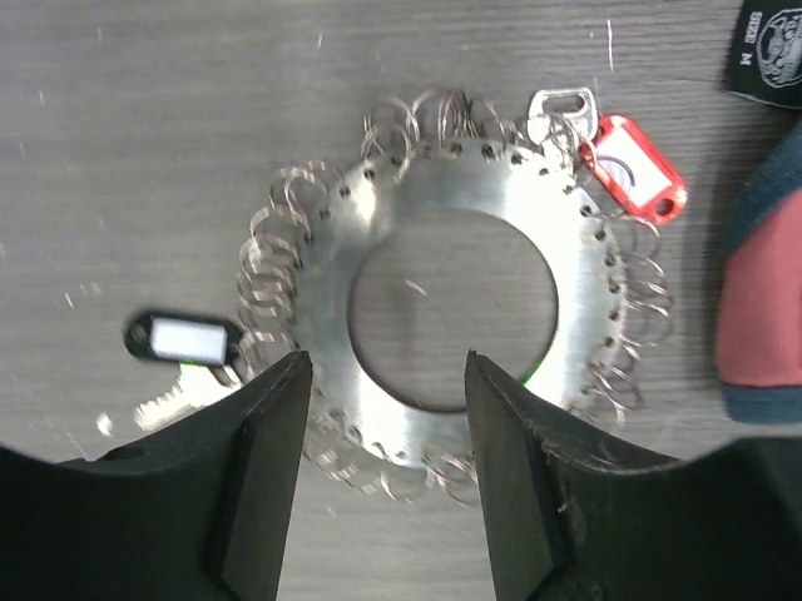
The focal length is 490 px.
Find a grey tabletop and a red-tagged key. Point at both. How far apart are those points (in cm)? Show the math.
Grey tabletop: pixel (127, 125), depth ≈ 18.5 cm
Red-tagged key: pixel (633, 173), depth ≈ 18.5 cm
Offset in the image plane ≈ 19.3 cm
Depth offset = 18.5 - 18.5 = 0.0 cm
Straight-line distance = √(offset in the image plane² + depth offset²) = √(19.3² + 0.0²) = 19.3 cm
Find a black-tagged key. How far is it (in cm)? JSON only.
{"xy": [186, 339], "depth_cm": 20.3}
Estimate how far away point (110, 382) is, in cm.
21.1
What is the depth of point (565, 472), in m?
0.07
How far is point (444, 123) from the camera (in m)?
0.18
